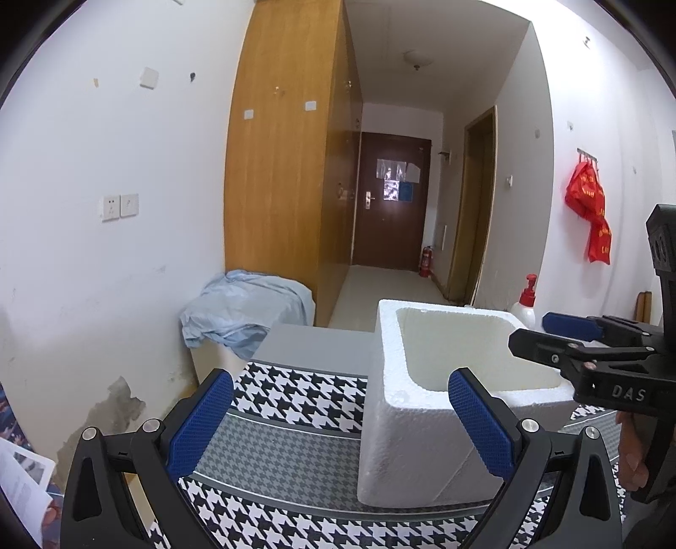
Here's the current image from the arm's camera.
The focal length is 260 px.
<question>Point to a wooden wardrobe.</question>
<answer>[287, 169]</answer>
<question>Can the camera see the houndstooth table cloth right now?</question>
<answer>Yes.</answer>
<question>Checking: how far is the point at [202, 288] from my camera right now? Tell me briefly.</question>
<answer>About 126.4 cm from the camera.</answer>
